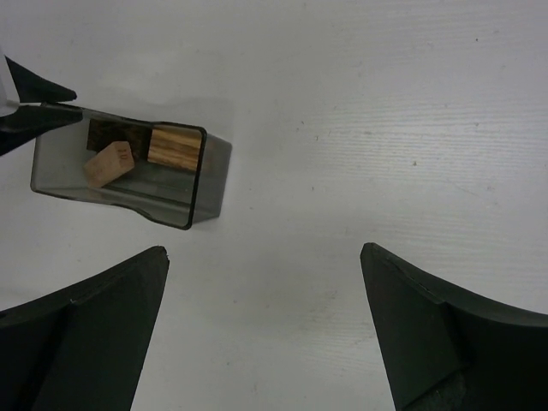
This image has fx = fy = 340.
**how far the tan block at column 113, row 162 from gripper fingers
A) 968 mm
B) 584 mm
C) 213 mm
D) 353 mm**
C

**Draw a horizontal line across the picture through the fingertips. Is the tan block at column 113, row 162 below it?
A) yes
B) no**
B

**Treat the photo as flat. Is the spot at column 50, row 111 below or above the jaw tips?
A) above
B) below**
A

